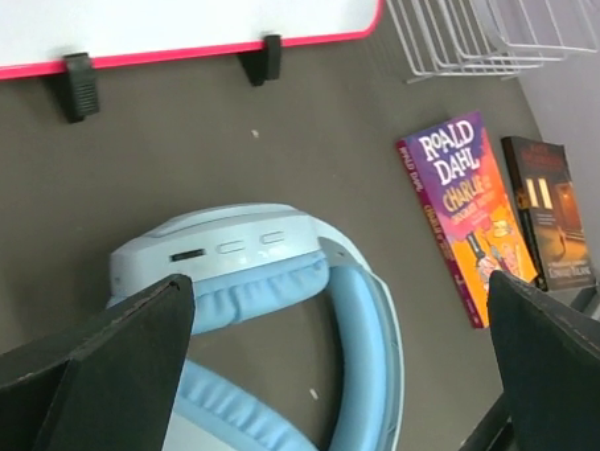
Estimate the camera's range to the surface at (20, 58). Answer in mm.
249
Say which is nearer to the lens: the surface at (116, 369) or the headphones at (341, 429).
surface at (116, 369)
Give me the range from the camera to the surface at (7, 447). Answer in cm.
7.1
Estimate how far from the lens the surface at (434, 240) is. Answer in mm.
486
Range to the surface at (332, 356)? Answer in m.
0.366
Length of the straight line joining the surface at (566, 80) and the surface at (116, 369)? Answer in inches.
30.6
